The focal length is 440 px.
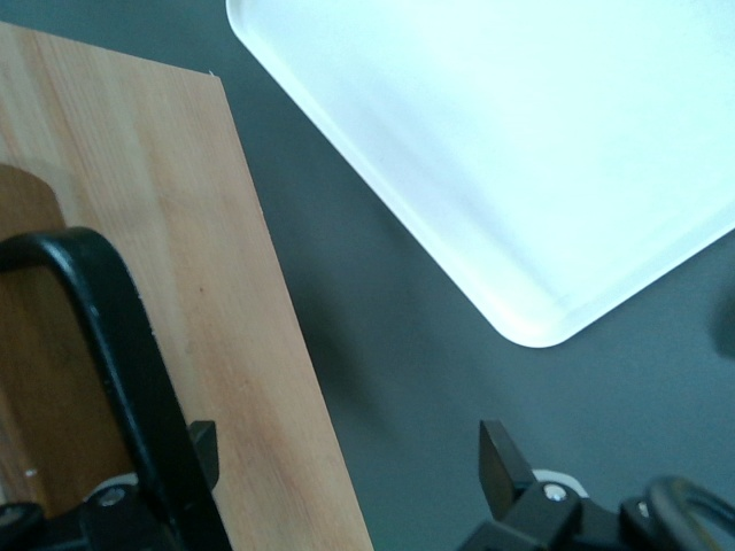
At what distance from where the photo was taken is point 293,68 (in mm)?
357

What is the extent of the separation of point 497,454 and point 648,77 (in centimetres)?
25.5

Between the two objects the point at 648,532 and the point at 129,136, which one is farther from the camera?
the point at 129,136

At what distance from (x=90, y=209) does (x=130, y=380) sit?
3.03 inches

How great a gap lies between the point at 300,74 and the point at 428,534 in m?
0.428

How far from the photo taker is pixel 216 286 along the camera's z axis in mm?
183

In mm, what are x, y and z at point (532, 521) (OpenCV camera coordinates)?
(31, 48, 86)

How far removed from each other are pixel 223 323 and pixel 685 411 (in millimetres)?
303

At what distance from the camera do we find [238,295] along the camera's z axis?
0.191m

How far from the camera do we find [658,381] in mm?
298

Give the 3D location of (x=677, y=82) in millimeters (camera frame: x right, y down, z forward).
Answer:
(177, -113, 254)

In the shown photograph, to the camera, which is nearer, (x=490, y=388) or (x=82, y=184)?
(x=82, y=184)

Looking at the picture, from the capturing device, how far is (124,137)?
16.5 centimetres

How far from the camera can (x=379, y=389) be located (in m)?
0.401

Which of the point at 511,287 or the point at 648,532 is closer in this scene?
the point at 648,532

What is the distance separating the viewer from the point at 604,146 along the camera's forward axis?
10.92 inches

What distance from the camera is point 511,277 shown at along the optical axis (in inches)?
12.67

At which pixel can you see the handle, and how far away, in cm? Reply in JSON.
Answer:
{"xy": [115, 343], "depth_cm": 9.9}
